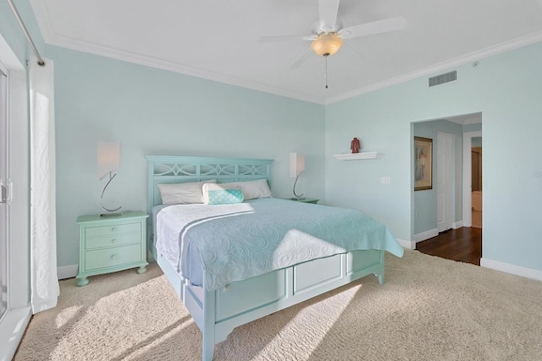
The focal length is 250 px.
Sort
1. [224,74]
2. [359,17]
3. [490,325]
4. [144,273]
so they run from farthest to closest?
[224,74] → [144,273] → [359,17] → [490,325]

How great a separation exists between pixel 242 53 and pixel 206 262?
2737 mm

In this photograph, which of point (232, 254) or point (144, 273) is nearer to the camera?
point (232, 254)

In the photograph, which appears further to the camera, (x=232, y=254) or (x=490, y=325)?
(x=490, y=325)

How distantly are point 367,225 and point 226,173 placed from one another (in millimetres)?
2322

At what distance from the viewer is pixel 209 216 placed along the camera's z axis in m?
2.40

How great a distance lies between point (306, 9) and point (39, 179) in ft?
9.48

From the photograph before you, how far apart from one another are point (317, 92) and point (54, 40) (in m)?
4.03

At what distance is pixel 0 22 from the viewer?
1.55m

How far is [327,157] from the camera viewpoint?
17.9 feet

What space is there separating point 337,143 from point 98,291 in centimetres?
456

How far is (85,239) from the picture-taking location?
2.67 meters

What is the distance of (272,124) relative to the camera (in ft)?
15.4

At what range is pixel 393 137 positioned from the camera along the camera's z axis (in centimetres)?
428

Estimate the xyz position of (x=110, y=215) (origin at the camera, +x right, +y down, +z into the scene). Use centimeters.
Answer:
(-192, 42, 294)

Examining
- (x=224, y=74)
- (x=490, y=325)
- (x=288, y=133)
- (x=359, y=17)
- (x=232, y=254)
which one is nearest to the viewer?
(x=232, y=254)

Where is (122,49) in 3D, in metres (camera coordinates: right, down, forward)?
(-1.90, -1.68, 3.10)

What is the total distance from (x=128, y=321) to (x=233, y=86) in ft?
11.5

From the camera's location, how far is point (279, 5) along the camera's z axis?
2.28 meters

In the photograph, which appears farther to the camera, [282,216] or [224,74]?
[224,74]

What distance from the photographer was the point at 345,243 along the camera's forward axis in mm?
2412

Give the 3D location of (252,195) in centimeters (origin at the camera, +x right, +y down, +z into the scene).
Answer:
(-29, 22, 381)

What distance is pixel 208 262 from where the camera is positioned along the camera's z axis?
1.65 metres
